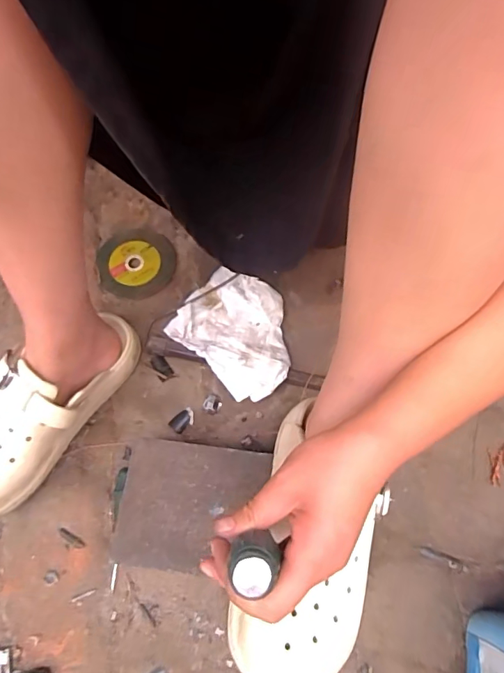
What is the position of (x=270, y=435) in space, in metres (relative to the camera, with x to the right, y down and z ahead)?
(0.021, 0.115, 0.543)

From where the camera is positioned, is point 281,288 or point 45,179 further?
point 281,288

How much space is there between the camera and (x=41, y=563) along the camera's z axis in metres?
0.48

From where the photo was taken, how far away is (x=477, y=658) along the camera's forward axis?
0.43m

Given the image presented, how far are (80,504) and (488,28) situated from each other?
1.707 ft

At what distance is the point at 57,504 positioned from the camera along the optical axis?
50.4 cm

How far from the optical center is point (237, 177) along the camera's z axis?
0.42 m

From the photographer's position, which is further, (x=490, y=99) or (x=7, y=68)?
(x=7, y=68)

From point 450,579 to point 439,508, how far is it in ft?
0.23

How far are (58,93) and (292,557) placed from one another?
321mm

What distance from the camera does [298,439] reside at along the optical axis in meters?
0.44

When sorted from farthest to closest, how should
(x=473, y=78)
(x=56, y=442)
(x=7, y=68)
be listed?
(x=56, y=442)
(x=7, y=68)
(x=473, y=78)

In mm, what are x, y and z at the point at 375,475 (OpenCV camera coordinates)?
(77, 86, 291)

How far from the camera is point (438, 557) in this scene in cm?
49.4

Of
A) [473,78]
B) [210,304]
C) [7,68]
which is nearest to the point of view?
[473,78]

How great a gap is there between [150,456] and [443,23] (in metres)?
0.42

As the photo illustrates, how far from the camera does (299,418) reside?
18.52 inches

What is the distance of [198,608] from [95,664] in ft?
0.35

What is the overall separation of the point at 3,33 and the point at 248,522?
0.32m

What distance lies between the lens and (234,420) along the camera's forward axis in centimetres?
54.8

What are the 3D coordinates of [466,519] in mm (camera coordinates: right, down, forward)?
(233, 198, 508)

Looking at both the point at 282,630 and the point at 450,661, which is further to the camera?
the point at 450,661

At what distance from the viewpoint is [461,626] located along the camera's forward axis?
46.9 cm
